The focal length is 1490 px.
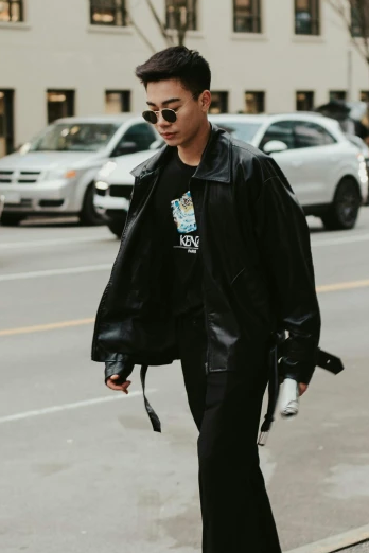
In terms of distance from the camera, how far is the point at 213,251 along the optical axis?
4.01 metres

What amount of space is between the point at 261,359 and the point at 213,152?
1.91 feet

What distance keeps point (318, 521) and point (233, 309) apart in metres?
2.35

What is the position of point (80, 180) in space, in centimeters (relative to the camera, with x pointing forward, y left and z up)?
(2282, 160, 147)

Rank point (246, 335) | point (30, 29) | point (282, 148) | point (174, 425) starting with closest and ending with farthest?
point (246, 335), point (174, 425), point (282, 148), point (30, 29)

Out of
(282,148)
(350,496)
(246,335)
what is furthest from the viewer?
(282,148)

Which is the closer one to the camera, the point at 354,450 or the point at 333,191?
the point at 354,450

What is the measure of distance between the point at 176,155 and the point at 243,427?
31.1 inches

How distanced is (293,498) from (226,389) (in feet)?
8.68

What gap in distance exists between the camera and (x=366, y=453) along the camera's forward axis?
24.1 ft

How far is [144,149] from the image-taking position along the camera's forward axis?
75.8ft

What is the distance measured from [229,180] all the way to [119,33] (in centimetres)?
3218

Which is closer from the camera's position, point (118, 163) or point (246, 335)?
point (246, 335)

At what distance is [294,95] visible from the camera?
136 ft

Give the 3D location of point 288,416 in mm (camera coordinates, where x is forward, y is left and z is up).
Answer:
(4002, -281, -378)

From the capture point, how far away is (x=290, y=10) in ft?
136

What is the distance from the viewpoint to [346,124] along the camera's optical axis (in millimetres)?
30091

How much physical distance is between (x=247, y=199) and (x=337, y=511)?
2606mm

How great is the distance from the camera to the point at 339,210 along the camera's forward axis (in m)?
21.6

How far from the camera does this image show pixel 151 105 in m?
4.05

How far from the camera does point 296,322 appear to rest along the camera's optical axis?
401 cm

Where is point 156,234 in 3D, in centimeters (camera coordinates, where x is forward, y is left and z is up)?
(416, 8, 12)

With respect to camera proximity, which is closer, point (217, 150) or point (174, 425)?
point (217, 150)
